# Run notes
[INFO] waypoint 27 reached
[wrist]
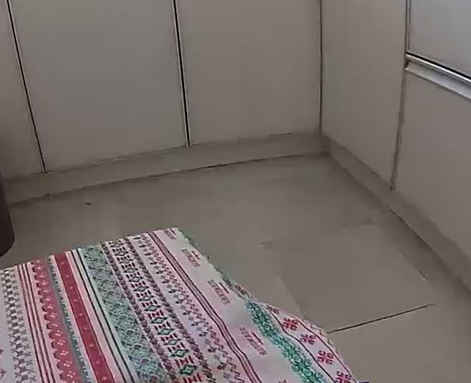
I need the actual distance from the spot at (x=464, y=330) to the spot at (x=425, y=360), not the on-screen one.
approx. 12.5 cm
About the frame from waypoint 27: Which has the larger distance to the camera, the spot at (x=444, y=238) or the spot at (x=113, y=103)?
the spot at (x=113, y=103)
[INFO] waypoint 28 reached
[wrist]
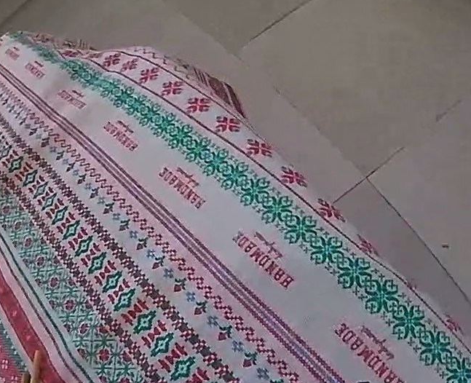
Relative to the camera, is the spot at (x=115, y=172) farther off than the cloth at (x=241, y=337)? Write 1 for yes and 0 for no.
1
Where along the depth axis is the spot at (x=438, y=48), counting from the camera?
approx. 55.6 cm
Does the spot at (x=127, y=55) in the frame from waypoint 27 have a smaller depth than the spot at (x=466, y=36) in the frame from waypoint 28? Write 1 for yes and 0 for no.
0
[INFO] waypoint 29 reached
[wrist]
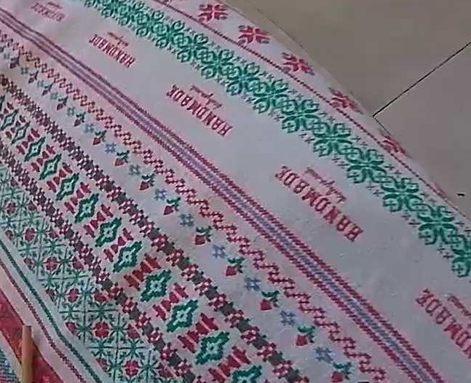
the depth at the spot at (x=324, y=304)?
approx. 15.7 cm
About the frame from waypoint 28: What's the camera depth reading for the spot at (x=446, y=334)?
approx. 18.2 cm
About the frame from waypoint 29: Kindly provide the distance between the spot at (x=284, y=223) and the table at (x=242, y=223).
approx. 1.8 cm
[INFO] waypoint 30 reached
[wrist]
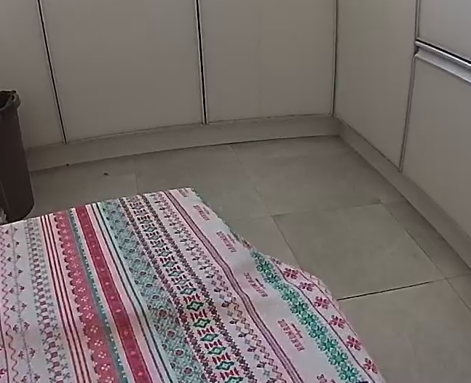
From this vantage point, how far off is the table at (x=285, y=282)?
approx. 45.3 cm
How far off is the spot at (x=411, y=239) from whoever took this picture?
approx. 96.1 cm
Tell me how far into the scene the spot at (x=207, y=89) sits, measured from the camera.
approx. 124.2 cm
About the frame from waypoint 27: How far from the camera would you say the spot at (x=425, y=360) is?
approx. 68.1 cm
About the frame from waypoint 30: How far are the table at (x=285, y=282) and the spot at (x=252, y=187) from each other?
approx. 69.9 cm
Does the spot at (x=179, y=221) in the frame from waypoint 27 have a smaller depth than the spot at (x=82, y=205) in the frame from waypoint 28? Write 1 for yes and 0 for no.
0
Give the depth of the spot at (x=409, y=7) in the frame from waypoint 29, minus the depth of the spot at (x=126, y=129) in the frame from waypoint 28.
19.4 cm
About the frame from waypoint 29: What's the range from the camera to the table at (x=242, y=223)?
approx. 17.7 cm
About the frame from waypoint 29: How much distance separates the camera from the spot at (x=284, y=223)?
approx. 17.0 cm
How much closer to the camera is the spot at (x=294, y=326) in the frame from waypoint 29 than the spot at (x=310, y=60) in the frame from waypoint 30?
111.1 cm
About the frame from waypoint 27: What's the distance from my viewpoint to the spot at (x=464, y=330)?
approx. 73.9 cm
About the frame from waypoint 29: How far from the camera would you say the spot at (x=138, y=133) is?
approx. 20.7 cm
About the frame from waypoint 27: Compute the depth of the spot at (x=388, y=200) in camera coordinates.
approx. 109.4 cm
